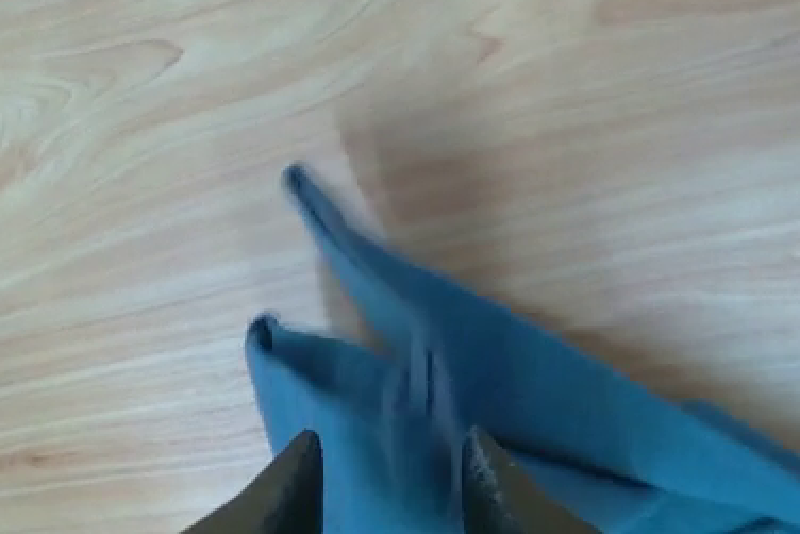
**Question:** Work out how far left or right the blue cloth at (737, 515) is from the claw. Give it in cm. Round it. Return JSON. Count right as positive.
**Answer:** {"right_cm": 10}

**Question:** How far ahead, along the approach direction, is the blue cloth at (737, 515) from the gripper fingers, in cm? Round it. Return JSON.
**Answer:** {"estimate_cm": 3}

